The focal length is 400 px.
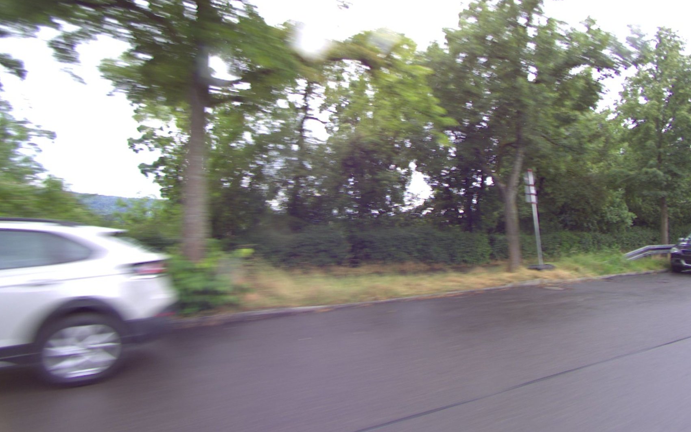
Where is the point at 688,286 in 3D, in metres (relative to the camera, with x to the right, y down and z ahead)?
(8.46, 1.66, 9.97)

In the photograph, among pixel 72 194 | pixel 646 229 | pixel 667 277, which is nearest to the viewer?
pixel 667 277

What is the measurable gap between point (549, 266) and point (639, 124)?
7.81 meters

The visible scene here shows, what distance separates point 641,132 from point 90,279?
18.4m

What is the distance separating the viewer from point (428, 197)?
51.0ft

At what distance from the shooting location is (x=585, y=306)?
7442mm

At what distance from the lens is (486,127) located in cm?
1068

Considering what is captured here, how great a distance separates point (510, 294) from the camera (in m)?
8.66

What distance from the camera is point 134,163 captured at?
19.9 m

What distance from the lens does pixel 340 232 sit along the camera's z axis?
44.7 ft

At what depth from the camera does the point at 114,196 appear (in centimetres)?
2169

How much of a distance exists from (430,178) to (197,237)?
9.72 meters

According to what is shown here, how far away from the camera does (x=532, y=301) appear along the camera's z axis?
796cm

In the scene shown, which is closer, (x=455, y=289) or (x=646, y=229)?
(x=455, y=289)

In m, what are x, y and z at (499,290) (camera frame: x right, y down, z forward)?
(3.52, 1.64, 9.21)

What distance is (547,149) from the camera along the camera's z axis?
1196cm

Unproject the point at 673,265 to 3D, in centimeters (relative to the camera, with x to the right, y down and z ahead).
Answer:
(1137, 166, 1403)

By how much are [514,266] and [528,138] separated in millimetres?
3464

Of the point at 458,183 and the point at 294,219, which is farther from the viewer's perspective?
the point at 458,183

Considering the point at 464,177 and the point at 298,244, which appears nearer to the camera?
the point at 298,244

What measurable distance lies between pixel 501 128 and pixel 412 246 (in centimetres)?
467

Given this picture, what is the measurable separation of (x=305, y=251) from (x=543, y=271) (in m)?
6.64

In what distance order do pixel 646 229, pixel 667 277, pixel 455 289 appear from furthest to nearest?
pixel 646 229
pixel 667 277
pixel 455 289
